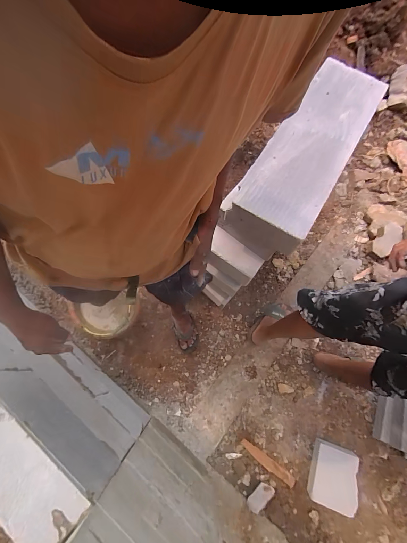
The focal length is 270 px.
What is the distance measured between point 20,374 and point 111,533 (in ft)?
1.250

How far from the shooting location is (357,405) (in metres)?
1.233

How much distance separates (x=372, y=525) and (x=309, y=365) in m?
0.680

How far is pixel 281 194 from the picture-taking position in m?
0.657

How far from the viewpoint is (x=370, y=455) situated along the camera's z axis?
119.7cm

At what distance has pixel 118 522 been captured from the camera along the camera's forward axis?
1.398ft

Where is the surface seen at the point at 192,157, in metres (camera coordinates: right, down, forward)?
(-0.010, -0.105, 0.246)

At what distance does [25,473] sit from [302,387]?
3.803 ft

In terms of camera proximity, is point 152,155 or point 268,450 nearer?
point 152,155

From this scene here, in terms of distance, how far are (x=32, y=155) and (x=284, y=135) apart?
0.691 metres

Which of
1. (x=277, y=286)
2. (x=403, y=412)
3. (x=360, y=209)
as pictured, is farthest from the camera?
(x=360, y=209)

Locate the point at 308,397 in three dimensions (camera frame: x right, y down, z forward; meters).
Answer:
(0.494, 0.590, 1.248)

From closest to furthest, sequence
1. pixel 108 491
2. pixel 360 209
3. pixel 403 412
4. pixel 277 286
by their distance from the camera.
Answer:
pixel 108 491 → pixel 403 412 → pixel 277 286 → pixel 360 209

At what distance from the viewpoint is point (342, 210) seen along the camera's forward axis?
1.692 m

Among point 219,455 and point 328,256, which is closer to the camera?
point 219,455

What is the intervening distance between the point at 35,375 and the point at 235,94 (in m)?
0.746

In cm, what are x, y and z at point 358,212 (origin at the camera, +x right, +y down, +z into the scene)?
(97.6, -36.8, 167.2)

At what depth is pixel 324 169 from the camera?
695 millimetres

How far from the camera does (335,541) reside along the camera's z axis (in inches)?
44.28

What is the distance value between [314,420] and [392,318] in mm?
872

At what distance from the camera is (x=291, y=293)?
1.455m

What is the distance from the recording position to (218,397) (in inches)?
49.22
